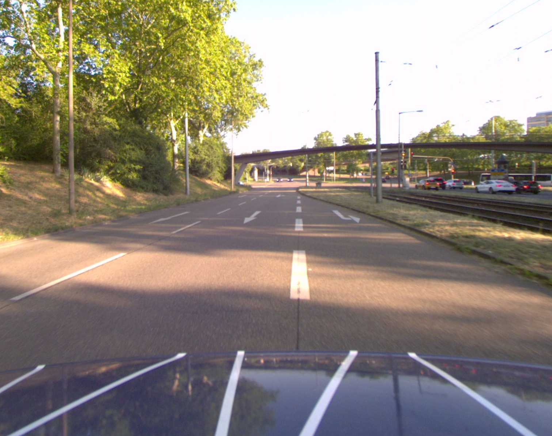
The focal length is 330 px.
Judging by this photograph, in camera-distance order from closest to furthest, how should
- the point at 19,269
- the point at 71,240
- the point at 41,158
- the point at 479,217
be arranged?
the point at 19,269 < the point at 71,240 < the point at 479,217 < the point at 41,158

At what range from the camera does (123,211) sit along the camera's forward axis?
16270 mm

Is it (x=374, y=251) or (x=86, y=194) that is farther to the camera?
(x=86, y=194)

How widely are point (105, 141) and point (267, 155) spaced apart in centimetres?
3774

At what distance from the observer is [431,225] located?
36.8ft

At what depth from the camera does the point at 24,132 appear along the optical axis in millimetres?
18481

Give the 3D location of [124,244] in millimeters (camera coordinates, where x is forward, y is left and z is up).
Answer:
(9127, 4345, -728)

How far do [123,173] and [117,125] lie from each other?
137 inches

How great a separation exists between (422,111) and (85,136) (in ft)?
130

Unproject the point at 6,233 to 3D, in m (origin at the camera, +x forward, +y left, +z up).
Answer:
(9.48, 8.31, -0.49)

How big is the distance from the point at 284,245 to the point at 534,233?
6.92 meters

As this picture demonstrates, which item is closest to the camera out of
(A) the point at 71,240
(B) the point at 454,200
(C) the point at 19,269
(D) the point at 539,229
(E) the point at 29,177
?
(C) the point at 19,269

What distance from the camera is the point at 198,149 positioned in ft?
147

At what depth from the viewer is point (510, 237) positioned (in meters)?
8.85

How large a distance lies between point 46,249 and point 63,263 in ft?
7.17

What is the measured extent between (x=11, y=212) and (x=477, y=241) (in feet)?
49.7

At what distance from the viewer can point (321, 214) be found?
1623cm

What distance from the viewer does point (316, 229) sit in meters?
11.8

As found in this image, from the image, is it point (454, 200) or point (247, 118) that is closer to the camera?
point (454, 200)

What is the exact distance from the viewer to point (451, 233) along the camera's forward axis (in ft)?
31.0

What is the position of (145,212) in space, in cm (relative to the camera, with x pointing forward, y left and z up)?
(1689, 692, 33)

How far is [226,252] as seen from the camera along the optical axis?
7.92m

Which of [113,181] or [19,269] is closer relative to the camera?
[19,269]
